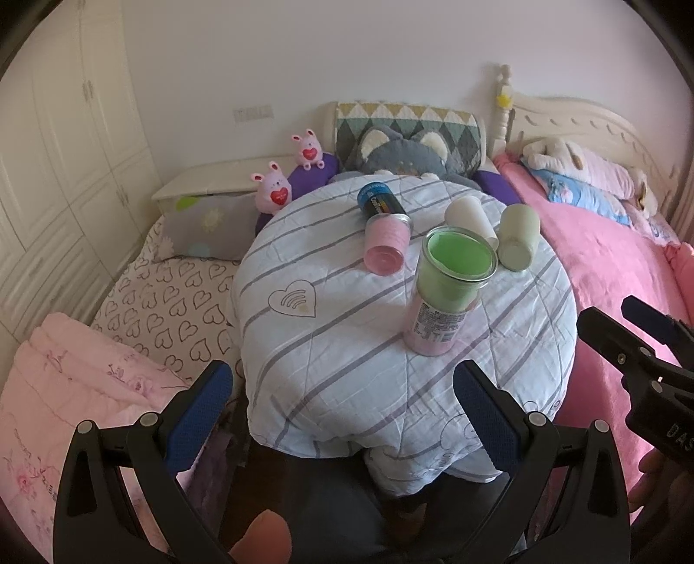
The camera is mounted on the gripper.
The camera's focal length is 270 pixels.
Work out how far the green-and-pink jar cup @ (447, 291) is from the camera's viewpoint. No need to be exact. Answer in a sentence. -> The green-and-pink jar cup @ (447, 291) appears at a camera distance of 20cm.
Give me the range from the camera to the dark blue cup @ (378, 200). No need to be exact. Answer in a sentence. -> The dark blue cup @ (378, 200) is at a depth of 40cm.
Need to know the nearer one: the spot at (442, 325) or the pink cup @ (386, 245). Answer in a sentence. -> Of the pink cup @ (386, 245) and the spot at (442, 325), the one nearer the lens is the spot at (442, 325).
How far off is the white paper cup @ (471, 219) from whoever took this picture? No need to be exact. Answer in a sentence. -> The depth of the white paper cup @ (471, 219) is 37cm.
